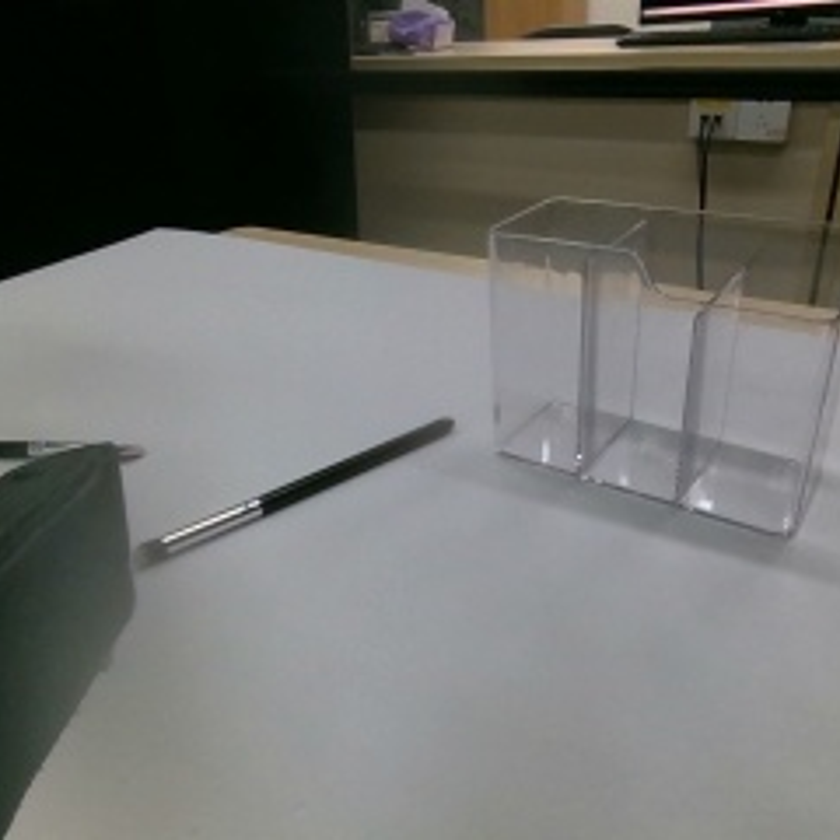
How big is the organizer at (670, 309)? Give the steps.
Physical span: about 12.6 cm
Edge pixels: (494, 348), (839, 382)
Apparent span = sqrt((839 - 494)^2 + (382 - 348)^2) = 347 px
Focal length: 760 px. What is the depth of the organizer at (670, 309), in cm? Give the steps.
Depth = focal length * physical span / apparent span = 760 * 12.6 / 347 = 27.6 cm
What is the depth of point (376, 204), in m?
1.882
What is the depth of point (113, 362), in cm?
45.3
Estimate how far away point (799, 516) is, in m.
0.276
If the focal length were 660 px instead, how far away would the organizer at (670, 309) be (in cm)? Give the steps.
Depth = focal length * physical span / apparent span = 660 * 12.6 / 347 = 24.0 cm
